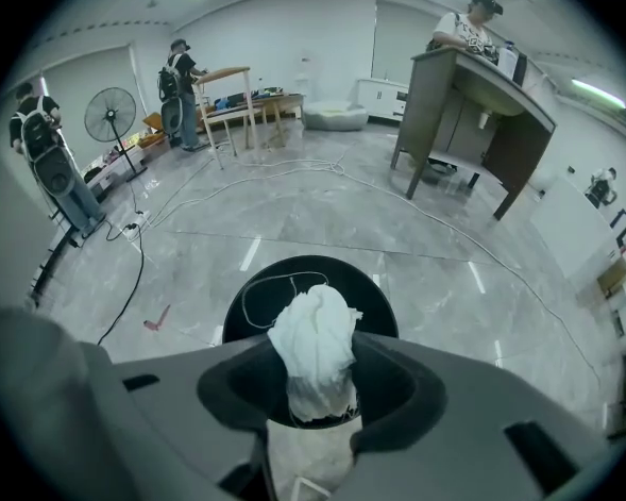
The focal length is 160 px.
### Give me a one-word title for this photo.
Workroom

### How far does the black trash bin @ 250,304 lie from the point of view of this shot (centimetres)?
23.7 cm.

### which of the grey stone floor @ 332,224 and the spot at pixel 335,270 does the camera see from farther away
The grey stone floor @ 332,224.

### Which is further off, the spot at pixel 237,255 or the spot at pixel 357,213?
The spot at pixel 357,213.

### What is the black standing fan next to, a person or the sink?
a person

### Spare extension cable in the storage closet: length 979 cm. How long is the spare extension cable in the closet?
The spare extension cable is 979 cm long.

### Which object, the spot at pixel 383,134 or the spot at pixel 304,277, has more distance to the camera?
The spot at pixel 383,134.

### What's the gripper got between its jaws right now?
a crumpled white cloth or tissue

